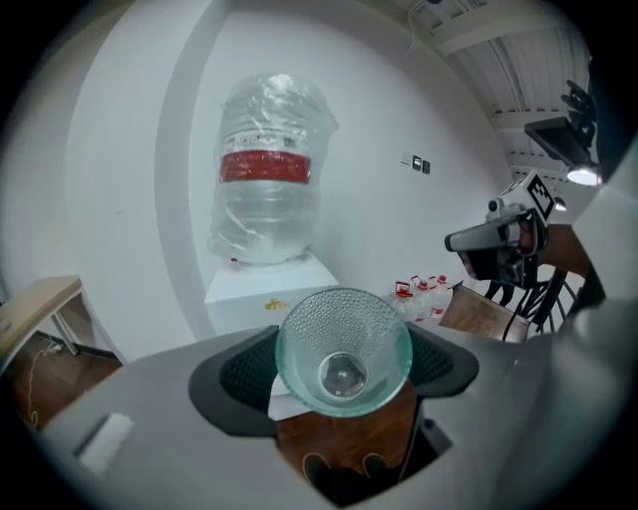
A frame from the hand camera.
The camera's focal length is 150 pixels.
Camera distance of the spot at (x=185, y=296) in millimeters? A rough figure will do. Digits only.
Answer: 412
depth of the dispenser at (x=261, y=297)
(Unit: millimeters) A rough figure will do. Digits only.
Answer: 276
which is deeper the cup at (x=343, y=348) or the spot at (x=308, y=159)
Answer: spot at (x=308, y=159)
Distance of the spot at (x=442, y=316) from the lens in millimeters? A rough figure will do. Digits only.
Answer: 1218
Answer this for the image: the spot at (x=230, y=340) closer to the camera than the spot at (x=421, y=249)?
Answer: Yes
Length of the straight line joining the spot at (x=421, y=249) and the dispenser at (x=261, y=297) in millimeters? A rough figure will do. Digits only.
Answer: 1303
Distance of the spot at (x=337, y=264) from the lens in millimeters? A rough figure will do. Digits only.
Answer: 885
